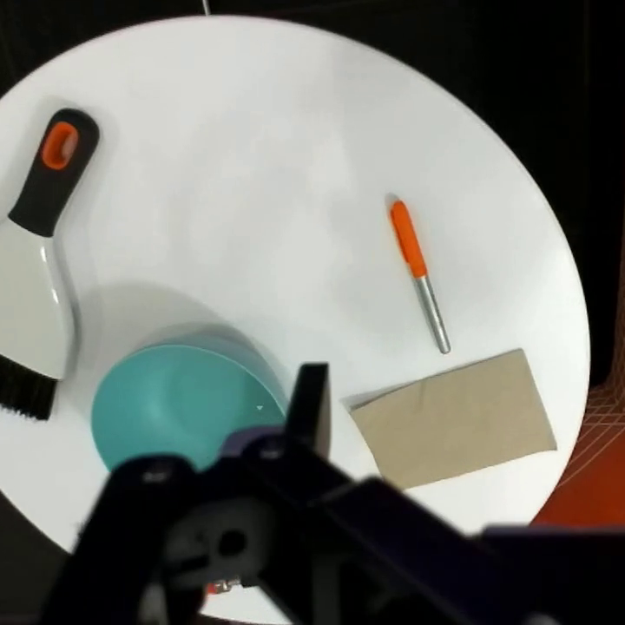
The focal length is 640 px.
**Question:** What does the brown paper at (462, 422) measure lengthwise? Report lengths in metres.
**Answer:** 0.165 metres

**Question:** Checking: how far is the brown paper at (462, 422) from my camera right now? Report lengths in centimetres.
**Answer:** 59.7 centimetres

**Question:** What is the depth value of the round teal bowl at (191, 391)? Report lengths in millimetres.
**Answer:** 587 millimetres

